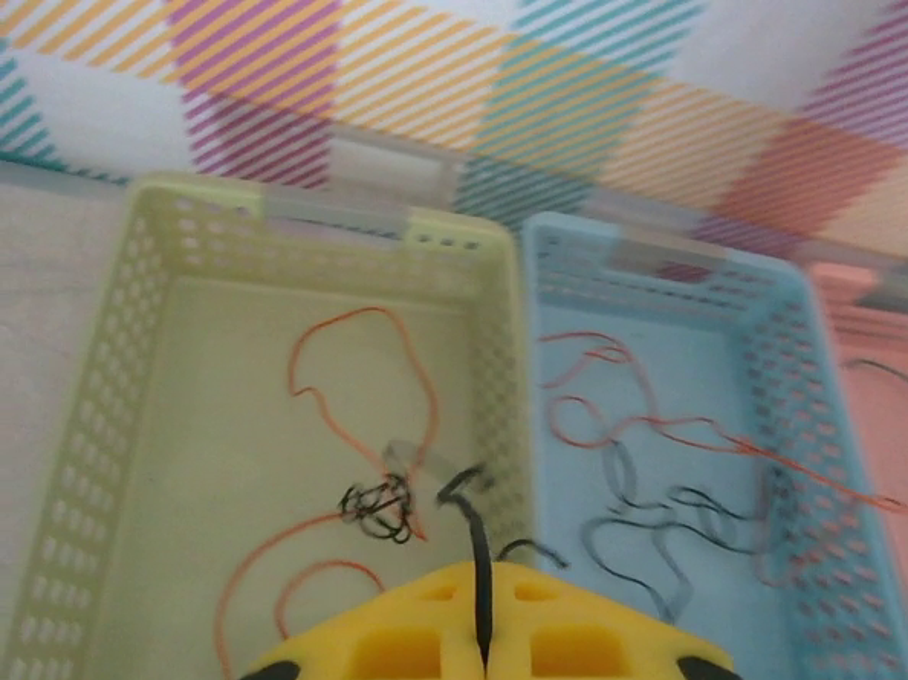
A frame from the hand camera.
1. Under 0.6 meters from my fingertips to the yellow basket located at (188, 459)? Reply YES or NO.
YES
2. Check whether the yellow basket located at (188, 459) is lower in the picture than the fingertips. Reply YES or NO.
NO
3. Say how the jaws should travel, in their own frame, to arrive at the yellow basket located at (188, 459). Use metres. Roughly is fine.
0.16 meters to the left, 0.12 meters down and 0.21 meters forward
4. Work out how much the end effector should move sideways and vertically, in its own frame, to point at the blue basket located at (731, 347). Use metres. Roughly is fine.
0.19 meters to the right and 0.12 meters down
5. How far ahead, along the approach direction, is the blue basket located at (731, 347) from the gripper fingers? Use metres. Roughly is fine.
0.36 meters
